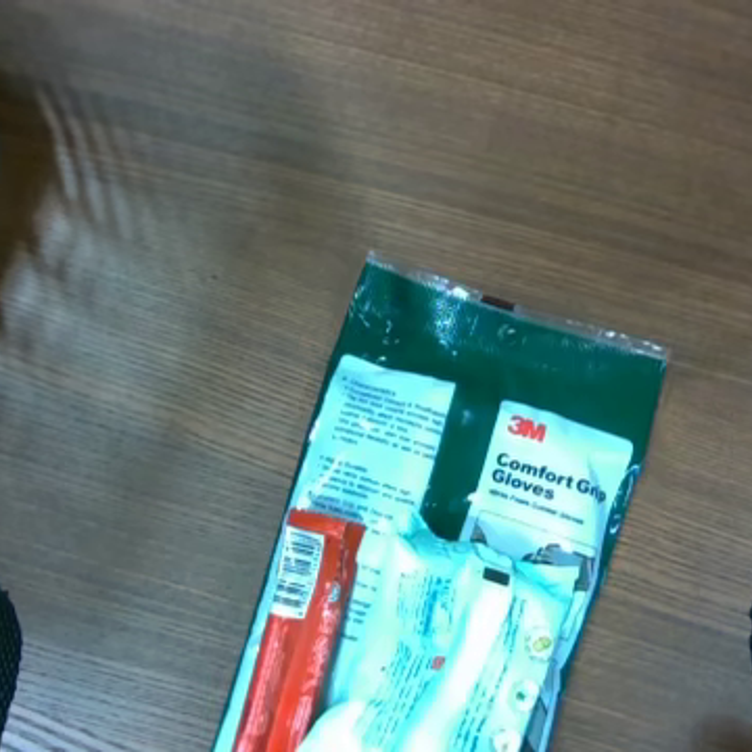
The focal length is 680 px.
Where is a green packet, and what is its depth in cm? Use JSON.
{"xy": [475, 448], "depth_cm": 29.3}
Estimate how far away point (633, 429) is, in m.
0.300
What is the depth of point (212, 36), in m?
0.329
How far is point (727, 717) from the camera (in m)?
0.280
